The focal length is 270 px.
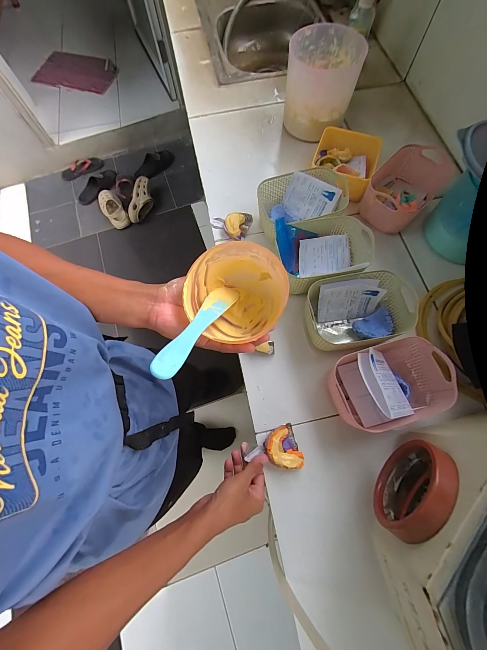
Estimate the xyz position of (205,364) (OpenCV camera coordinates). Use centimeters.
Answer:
(-18.2, 18.6, 127.4)

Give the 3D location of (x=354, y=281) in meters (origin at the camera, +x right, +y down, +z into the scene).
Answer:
(0.197, -0.077, 0.471)

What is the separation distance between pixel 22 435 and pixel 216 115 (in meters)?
0.827

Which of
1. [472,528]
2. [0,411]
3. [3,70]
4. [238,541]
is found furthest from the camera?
[3,70]

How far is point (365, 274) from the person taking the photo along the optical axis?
47.0 cm

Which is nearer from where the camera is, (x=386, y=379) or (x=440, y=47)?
(x=386, y=379)

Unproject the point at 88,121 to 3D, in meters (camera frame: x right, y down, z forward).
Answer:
(-1.131, -1.488, 1.954)

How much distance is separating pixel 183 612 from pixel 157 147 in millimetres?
2657

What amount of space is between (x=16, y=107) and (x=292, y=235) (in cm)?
199.9

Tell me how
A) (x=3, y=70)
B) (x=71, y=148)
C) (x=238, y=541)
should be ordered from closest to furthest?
(x=238, y=541), (x=3, y=70), (x=71, y=148)

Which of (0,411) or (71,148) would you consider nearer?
(0,411)

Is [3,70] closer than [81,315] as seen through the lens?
No

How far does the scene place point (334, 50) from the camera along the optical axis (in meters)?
0.616

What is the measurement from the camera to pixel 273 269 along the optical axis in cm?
32.9

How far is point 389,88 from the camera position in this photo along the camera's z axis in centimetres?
71.5

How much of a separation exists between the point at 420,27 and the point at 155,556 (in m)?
1.205

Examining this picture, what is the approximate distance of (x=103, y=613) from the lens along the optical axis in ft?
0.904

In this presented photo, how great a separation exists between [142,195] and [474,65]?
5.001ft

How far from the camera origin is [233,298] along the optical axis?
360 millimetres

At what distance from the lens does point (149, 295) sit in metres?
0.323

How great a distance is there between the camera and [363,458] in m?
0.460

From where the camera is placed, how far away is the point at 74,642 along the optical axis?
0.846 feet

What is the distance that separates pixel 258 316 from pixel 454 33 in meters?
0.865
